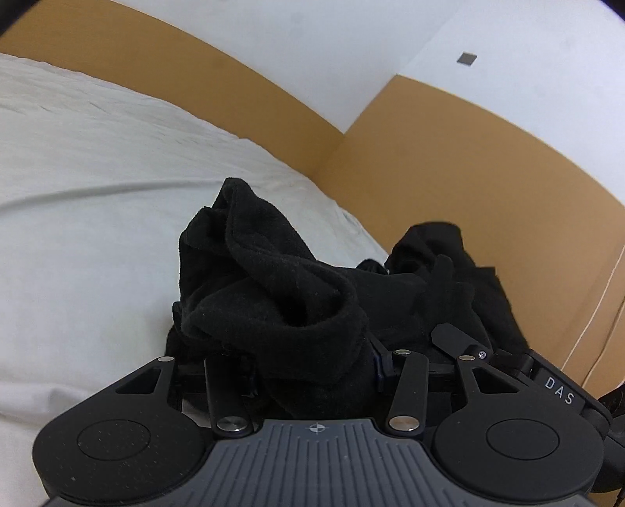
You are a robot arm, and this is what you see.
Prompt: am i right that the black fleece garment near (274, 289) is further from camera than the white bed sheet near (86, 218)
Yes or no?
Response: No.

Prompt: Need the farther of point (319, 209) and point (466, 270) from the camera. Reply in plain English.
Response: Depth comparison of point (319, 209) and point (466, 270): the farther is point (319, 209).

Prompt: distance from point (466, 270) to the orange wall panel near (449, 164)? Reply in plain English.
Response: The distance from point (466, 270) to the orange wall panel near (449, 164) is 21.0 inches.

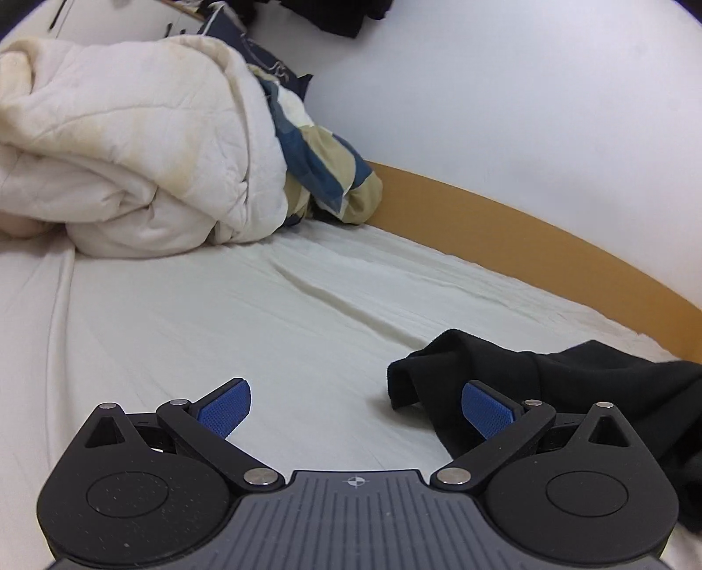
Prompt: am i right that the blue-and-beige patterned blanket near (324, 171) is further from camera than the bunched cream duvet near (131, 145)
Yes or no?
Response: Yes.

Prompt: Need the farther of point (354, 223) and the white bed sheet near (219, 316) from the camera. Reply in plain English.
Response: Depth comparison of point (354, 223) and the white bed sheet near (219, 316): the farther is point (354, 223).

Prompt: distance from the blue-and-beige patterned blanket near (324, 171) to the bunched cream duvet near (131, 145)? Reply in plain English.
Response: The distance from the blue-and-beige patterned blanket near (324, 171) to the bunched cream duvet near (131, 145) is 15.2 inches.

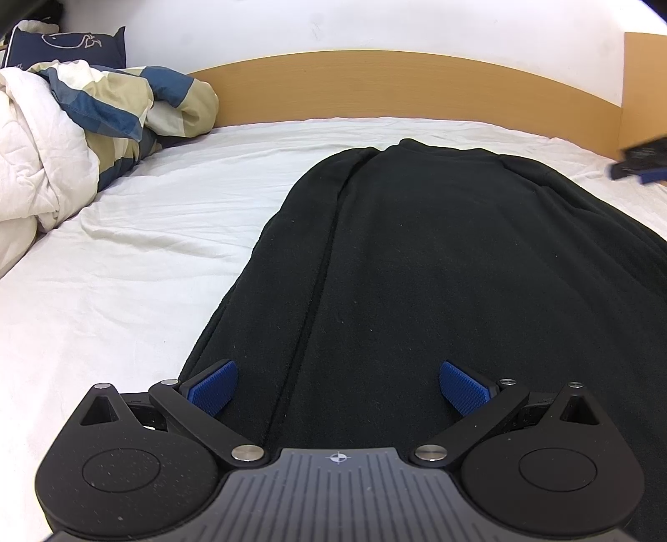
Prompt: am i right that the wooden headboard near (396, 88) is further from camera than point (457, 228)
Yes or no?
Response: Yes.

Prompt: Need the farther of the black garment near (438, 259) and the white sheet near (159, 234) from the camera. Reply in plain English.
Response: Depth comparison of the black garment near (438, 259) and the white sheet near (159, 234): the farther is the white sheet.

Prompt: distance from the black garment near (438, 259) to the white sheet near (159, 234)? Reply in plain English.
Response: The distance from the black garment near (438, 259) to the white sheet near (159, 234) is 10.4 inches.

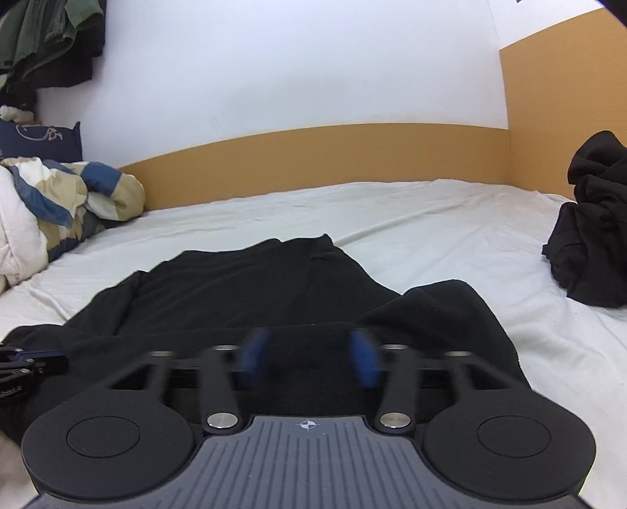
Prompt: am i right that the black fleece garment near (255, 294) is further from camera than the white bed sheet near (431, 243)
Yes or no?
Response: No.

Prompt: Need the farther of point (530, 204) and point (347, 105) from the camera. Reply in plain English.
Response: Depth comparison of point (530, 204) and point (347, 105): the farther is point (347, 105).

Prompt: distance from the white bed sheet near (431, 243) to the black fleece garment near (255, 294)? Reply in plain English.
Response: The distance from the white bed sheet near (431, 243) to the black fleece garment near (255, 294) is 11.3 inches.

